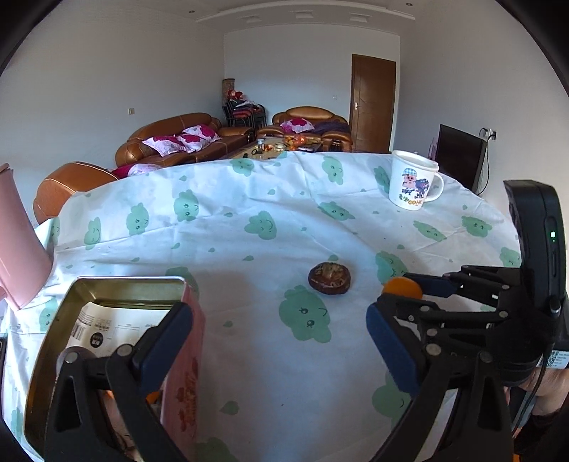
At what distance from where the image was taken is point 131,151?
1845 millimetres

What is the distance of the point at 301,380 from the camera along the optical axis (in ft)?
0.462

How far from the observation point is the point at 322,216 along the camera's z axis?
316mm

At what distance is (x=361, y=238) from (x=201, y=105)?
406.6 centimetres

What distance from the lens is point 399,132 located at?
324.1 cm

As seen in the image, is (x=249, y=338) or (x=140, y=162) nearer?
(x=249, y=338)

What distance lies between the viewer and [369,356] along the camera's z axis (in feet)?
0.501

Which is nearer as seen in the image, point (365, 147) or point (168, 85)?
point (168, 85)

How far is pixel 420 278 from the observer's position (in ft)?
0.538

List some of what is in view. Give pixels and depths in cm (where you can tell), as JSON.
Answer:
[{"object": "kettle", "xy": [18, 249]}, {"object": "pink tin", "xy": [185, 370], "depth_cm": 11.8}]

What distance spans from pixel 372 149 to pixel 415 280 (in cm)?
443.8

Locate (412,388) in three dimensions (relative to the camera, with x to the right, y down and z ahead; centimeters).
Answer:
(4.6, 5.1, 5.2)

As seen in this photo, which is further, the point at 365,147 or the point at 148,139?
the point at 365,147

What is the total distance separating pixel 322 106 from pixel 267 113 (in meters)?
1.090

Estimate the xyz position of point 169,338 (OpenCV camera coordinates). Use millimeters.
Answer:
(-46, 40, 78)

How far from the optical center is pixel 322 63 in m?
2.994

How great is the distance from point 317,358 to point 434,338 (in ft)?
0.315

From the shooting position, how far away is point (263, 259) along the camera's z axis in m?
0.253
